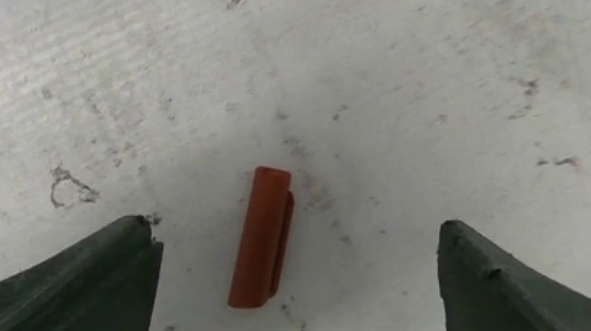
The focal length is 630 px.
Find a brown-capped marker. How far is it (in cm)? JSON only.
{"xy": [269, 213], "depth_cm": 18.9}
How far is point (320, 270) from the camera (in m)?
0.20
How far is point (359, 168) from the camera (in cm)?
20.0
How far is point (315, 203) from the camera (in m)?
0.20
